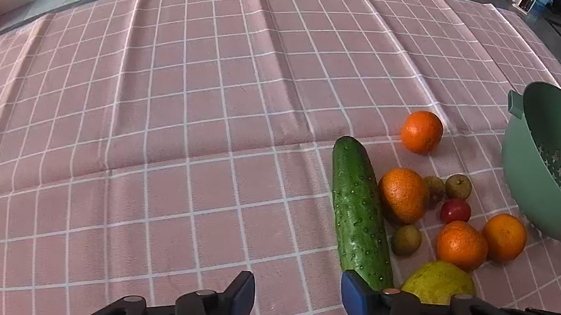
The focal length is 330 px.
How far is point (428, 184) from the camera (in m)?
0.27
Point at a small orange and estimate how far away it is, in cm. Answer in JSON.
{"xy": [423, 130], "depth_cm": 28.4}
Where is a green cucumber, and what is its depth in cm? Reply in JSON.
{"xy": [363, 250], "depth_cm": 22.8}
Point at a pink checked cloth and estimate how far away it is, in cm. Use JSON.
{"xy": [145, 143], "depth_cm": 27.8}
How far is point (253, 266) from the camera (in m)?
0.25
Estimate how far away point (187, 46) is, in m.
0.35
